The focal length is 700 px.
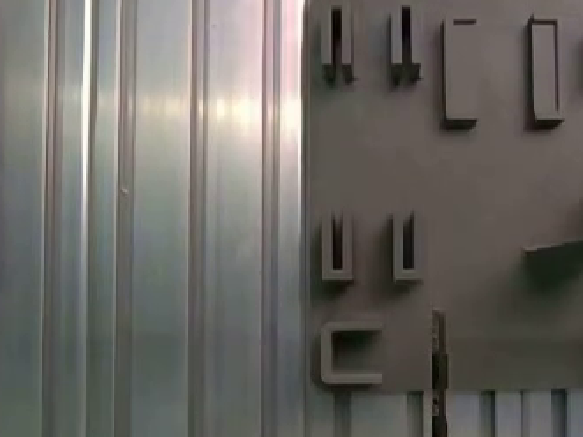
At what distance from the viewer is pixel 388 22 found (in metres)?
0.381

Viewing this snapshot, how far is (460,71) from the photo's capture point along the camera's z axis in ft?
1.196

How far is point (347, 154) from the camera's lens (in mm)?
378

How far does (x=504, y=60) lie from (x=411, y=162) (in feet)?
0.246

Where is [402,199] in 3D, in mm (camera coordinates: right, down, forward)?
(60, -10, 371)

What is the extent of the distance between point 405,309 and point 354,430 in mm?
71

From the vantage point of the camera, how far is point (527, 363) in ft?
1.167

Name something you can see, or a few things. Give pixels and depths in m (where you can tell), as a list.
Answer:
- tray [502,191]: 0.365 m
- ram [437,402]

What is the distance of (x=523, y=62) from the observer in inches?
14.56

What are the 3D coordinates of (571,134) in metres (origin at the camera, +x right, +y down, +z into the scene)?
(0.151, -0.046, 0.363)

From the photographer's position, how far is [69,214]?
0.398m

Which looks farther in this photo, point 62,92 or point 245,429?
point 62,92

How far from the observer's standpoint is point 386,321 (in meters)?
0.367

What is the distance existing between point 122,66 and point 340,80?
11.9 cm

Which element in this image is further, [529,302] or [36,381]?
[36,381]

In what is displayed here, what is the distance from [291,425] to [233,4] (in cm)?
23.1

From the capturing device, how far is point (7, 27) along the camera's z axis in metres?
0.413
